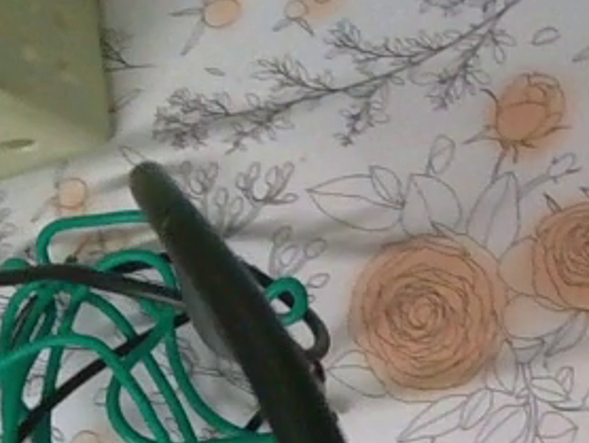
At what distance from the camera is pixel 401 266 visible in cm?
20.6

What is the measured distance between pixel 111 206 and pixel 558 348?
12.7 cm

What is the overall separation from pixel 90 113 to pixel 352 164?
0.072 meters

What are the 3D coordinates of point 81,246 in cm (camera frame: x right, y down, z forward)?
(-5.7, 0.7, 24.0)

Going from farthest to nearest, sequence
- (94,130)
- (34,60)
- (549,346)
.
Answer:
(94,130), (34,60), (549,346)

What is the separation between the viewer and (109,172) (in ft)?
0.792

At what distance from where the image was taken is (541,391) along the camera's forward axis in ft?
0.616

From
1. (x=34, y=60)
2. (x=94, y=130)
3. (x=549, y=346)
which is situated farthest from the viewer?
(x=94, y=130)

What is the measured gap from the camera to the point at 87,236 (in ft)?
0.788

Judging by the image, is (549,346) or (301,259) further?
(301,259)

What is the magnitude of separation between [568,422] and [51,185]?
15.6 centimetres

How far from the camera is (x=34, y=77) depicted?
208 mm

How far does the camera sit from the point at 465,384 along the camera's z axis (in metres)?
0.195

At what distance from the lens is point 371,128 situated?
0.215 meters

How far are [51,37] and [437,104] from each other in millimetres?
99

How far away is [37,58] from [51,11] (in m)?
0.019

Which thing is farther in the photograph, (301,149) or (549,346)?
(301,149)

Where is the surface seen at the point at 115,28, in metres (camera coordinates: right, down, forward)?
(-0.051, -0.056, 0.250)

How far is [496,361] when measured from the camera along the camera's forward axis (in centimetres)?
19.3

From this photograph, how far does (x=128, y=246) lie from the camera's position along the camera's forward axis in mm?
235

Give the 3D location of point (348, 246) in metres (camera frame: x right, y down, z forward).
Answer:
(0.014, 0.006, 0.212)

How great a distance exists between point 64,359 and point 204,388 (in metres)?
0.042

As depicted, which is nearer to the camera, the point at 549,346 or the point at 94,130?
the point at 549,346
